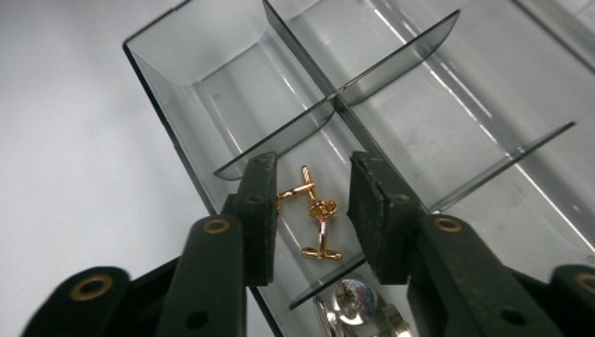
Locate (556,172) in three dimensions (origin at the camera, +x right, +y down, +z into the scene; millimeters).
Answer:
(104, 2, 121)

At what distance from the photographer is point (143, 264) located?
0.485 feet

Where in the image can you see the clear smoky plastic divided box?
[211, 63]

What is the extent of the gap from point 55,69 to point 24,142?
0.048 metres

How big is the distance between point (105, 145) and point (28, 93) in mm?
70

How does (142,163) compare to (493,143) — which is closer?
(493,143)

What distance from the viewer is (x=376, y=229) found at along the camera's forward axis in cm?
7.9

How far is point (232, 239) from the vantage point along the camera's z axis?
0.065 meters

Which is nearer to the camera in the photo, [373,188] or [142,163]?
[373,188]

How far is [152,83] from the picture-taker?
126mm

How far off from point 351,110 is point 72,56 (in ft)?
0.574

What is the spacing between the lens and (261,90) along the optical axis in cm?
15.5

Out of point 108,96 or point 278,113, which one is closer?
point 278,113

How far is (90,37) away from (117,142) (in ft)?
0.248

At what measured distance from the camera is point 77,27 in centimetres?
19.0

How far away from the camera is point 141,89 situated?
170mm

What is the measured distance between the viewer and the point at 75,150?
170 millimetres

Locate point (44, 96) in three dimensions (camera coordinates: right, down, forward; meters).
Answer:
(-0.153, -0.043, 0.183)
